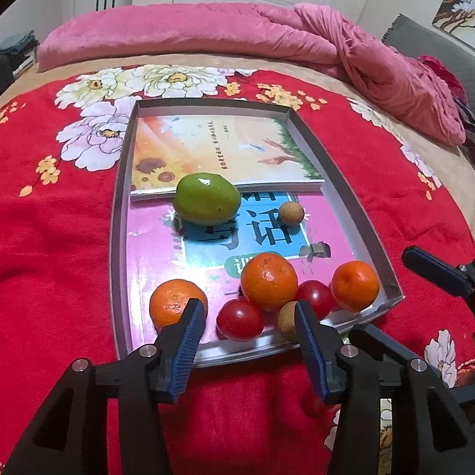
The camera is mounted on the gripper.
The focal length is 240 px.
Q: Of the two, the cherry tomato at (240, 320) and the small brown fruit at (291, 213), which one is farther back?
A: the small brown fruit
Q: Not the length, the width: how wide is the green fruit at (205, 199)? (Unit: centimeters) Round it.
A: around 5 centimeters
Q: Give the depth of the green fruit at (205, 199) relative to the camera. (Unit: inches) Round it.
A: around 7 inches
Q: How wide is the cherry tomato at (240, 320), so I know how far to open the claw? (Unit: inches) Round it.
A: around 1 inch
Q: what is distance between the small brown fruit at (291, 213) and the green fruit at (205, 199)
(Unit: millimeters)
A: around 79 millimeters
